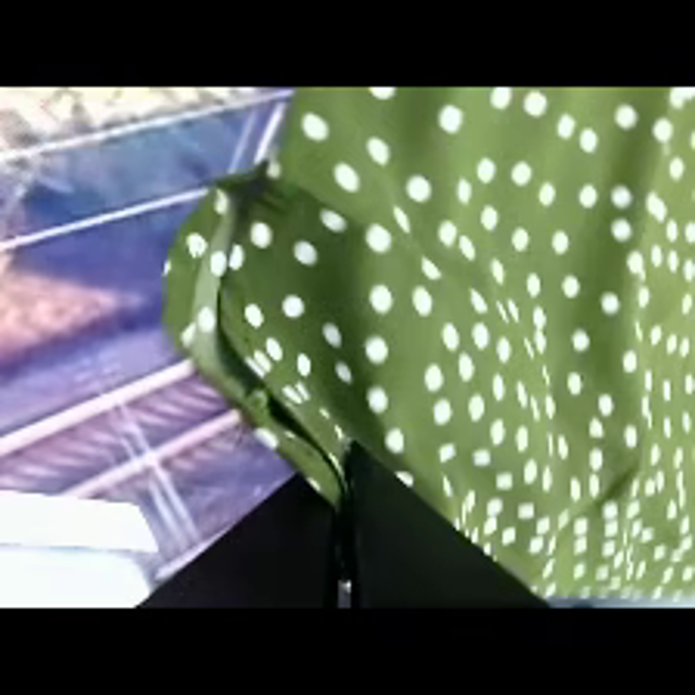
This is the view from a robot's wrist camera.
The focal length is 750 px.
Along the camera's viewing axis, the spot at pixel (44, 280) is 15.6 cm out.
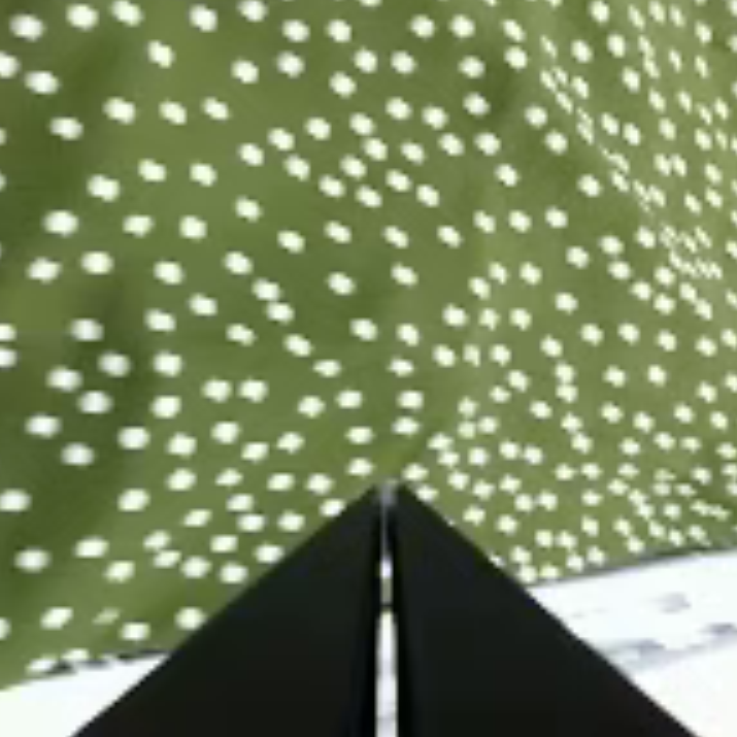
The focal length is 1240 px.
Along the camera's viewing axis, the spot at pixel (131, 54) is 29.3 cm out.
